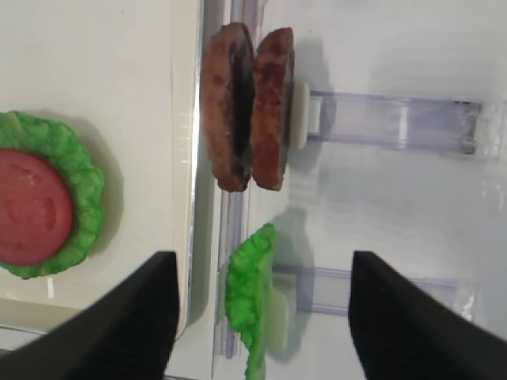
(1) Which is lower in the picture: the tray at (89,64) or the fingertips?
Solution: The fingertips.
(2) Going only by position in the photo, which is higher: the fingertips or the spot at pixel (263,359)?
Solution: The fingertips.
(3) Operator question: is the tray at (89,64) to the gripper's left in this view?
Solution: Yes.
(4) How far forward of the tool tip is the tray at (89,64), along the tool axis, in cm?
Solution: 21 centimetres.
